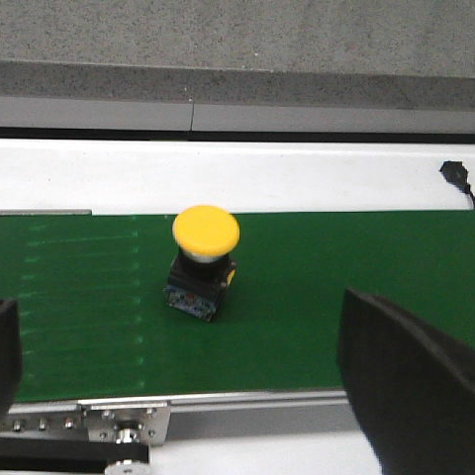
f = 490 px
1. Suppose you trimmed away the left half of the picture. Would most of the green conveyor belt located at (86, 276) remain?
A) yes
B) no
B) no
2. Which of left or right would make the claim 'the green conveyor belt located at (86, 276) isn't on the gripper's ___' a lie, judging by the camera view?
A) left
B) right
A) left
